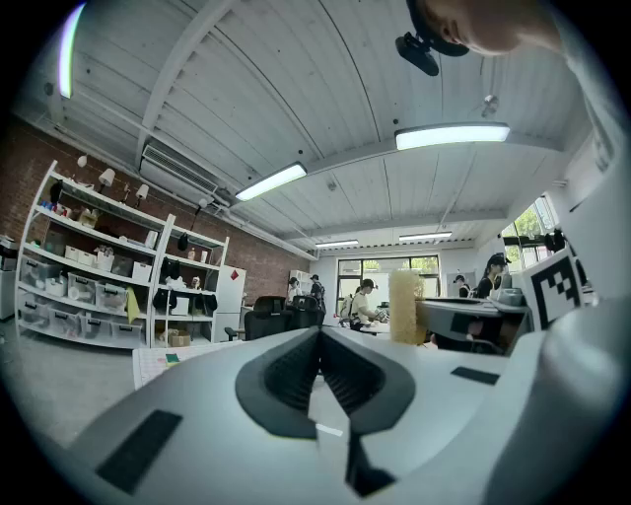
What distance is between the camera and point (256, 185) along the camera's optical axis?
178.4cm

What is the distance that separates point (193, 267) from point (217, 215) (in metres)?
1.109

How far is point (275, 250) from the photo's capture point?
4.240m

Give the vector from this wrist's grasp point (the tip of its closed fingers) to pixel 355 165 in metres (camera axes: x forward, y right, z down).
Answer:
(1.393, 0.443, -1.064)

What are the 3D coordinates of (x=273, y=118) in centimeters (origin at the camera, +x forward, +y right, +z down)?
(120.5, -43.4, -142.0)

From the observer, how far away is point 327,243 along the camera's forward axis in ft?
12.872

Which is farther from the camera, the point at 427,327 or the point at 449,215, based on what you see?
the point at 449,215

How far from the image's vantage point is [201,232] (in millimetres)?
2464

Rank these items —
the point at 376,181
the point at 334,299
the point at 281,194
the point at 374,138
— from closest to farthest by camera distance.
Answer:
the point at 374,138 → the point at 376,181 → the point at 281,194 → the point at 334,299

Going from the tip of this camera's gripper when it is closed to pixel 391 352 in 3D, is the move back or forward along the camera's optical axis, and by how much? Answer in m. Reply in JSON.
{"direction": "back", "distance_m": 0.042}

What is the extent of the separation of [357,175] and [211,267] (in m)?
2.615

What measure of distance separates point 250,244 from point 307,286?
226.4 centimetres

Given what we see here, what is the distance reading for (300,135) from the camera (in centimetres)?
141.0

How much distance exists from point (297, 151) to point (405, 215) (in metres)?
2.429

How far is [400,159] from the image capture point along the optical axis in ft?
5.041

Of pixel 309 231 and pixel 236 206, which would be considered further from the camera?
pixel 309 231

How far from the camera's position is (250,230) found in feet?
10.693

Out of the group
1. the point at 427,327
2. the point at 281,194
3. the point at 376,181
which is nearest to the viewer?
the point at 427,327

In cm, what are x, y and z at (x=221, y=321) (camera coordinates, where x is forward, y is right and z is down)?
(217.2, -159.5, 112.6)

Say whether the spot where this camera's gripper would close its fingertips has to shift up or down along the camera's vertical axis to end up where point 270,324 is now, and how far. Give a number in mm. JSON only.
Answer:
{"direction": "down", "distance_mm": 605}

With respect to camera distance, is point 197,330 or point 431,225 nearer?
point 197,330

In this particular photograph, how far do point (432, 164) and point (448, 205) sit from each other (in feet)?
3.243

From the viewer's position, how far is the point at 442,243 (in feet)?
11.952

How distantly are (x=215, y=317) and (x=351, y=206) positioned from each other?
3.081 meters

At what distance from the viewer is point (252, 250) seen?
11.633ft

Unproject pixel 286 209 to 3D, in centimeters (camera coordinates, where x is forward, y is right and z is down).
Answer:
(304.9, -61.1, -95.9)

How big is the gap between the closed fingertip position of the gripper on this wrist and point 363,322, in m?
2.476
